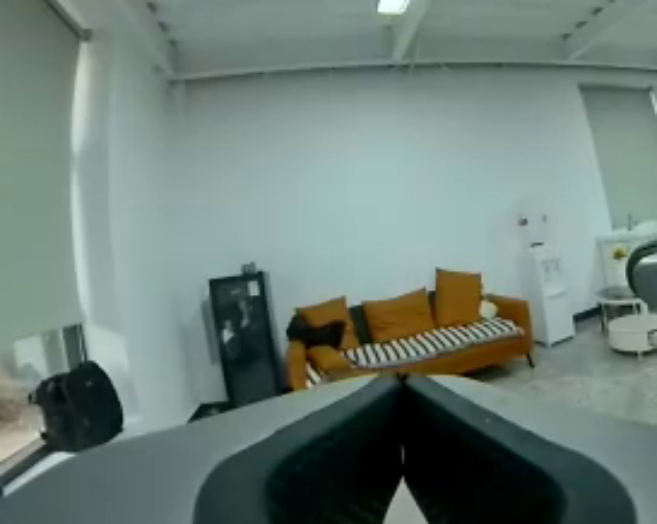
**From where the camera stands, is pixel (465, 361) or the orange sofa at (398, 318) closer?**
pixel (465, 361)

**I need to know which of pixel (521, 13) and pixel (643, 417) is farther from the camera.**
pixel (521, 13)

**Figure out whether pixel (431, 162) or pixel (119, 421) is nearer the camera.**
pixel (119, 421)

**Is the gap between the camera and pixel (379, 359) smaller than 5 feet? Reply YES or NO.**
NO

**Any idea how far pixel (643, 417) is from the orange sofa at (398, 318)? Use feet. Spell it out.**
seven feet

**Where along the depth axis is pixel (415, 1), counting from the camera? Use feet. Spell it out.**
seven feet

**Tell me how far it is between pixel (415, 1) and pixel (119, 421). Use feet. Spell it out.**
eleven feet

